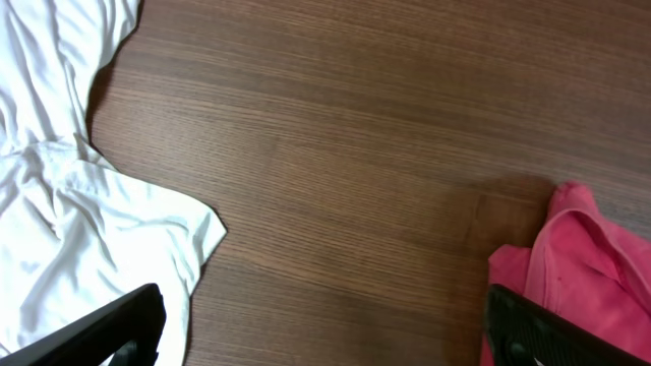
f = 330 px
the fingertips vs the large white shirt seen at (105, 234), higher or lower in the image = Lower.
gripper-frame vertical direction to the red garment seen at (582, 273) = Down.
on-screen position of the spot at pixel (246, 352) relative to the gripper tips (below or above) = Below.
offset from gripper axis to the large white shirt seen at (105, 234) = Left 6.2 inches, down 2.5 inches.
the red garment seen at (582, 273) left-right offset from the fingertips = Right 6.8 inches.
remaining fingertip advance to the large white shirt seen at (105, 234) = 4.9 inches.
